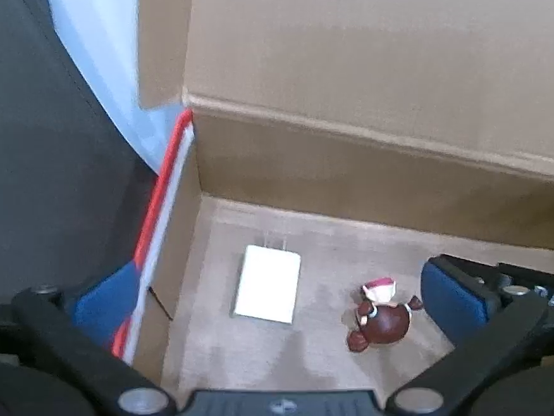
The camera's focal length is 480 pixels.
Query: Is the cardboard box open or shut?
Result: The cardboard box is open.
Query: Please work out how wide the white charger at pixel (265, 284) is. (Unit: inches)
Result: 1.5
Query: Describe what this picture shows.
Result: A gripper with blue pads on its fingers is over a cardboard box that holds a white plug-in charger and a small brown figurine, with a red-and-white edge along the box's left side.
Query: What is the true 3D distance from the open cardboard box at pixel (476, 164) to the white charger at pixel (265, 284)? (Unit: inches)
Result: 5.9
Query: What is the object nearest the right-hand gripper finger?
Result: It is a small brown figurine or toy with some white and pink on it.
